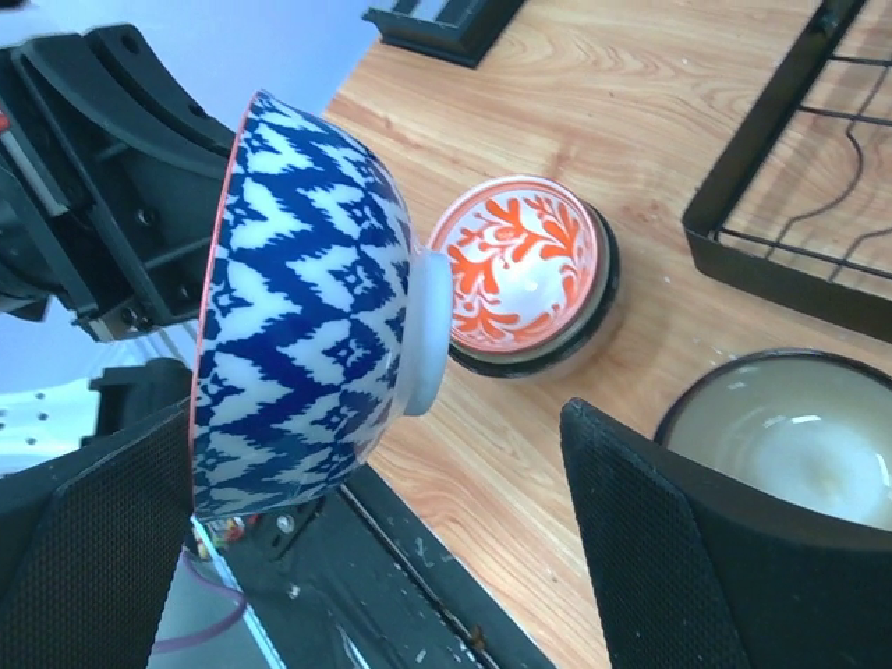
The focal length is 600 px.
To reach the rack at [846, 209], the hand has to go right.
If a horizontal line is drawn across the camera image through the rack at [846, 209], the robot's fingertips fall below it.
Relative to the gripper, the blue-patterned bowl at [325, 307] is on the left.
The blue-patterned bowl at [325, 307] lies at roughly 12.0 cm from the camera.
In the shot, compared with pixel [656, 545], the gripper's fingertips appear higher.
